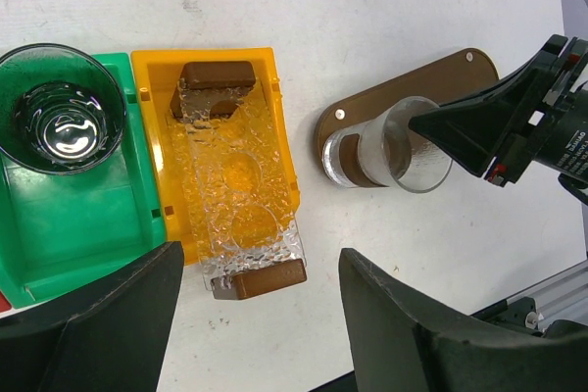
The separation between the fingertips and the holder seen at <240, 195> measures 16.4 cm.
The arm's lateral step to align the jaws with the yellow bin seen at <154, 127> is 8.8 cm left.
The depth of the yellow bin seen at <154, 127> is 29.4 cm.
